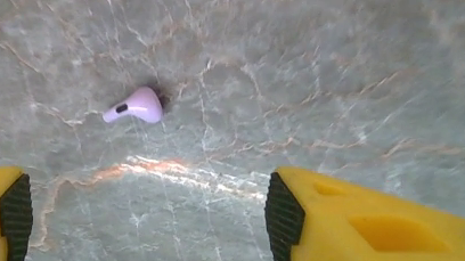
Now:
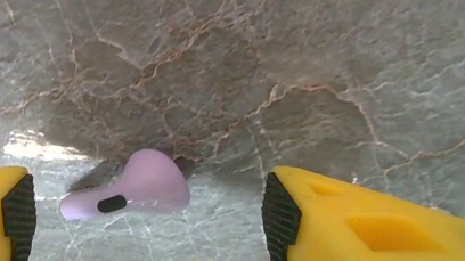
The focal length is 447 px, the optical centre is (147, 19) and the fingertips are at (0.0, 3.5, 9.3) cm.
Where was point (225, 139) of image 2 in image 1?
[185, 87]
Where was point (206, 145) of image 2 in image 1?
[175, 90]
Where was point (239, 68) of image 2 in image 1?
[193, 50]
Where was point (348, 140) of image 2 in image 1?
[245, 94]
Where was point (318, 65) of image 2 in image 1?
[231, 51]
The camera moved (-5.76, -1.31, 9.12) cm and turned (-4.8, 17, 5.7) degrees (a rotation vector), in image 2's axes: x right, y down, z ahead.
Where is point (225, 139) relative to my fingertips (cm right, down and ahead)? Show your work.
In image 1: (185, 87)
Lens distortion: small
Corrected for the turn = (185, 87) rotated by (4.8, -17, -5.7) degrees = (56, 52)
Parallax in x = 56 − 225 = -169 px
Pixels from centre = 56 − 147 = -91 px
Depth = (focal length × move right − pixels from centre × move ahead) / parallax = (447 × (-5.76) − (-91) × 9.12) / (-169) = (-2574.72 − (-829.92)) / (-169) = -1744.8 / (-169) = 10.3 cm
Right of the camera = (x − centre x) × depth / focal length = (225 − 147) × 10.3 / 447 = 1.8 cm
Down from the camera = (y − centre y) × depth / focal length = (139 − 19) × 10.3 / 447 = 2.8 cm
From the fingertips = (right, down, depth) − fingertips = (1.8, 2.8, 10.3) − (0.0, 3.5, 9.3) = (1.8, -0.7, 1.0) cm
Is that point where the fingertips would close? maybe
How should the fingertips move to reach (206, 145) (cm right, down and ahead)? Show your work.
In image 1: (175, 90)
Lens distortion: small
Corrected for the turn = (175, 90) rotated by (4.8, -17, -5.7) degrees = (46, 57)
Parallax in x = 46 − 206 = -160 px
Pixels from centre = 46 − 147 = -101 px
Depth = (focal length × move right − pixels from centre × move ahead) / parallax = (447 × (-5.76) − (-101) × 9.12) / (-160) = (-2574.72 − (-921.12)) / (-160) = -1653.6 / (-160) = 10.3 cm
Right of the camera = (x − centre x) × depth / focal length = (206 − 147) × 10.3 / 447 = 1.4 cm
Down from the camera = (y − centre y) × depth / focal length = (145 − 19) × 10.3 / 447 = 2.9 cm
From the fingertips = (right, down, depth) − fingertips = (1.4, 2.9, 10.3) − (0.0, 3.5, 9.3) = (1.4, -0.6, 1.0) cm
Is that point where the fingertips would close? maybe
